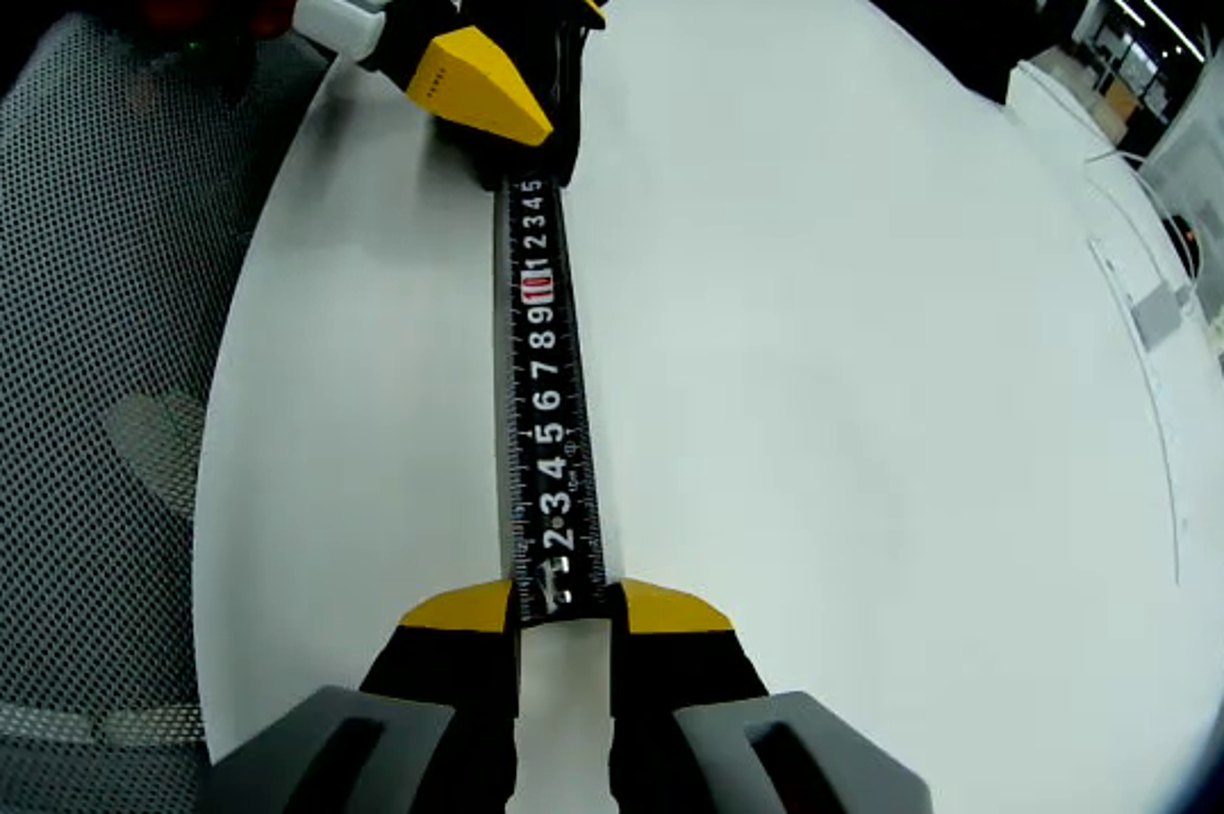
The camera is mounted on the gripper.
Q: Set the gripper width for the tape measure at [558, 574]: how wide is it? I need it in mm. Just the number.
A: 22
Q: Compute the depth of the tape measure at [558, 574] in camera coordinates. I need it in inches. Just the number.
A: 4.3
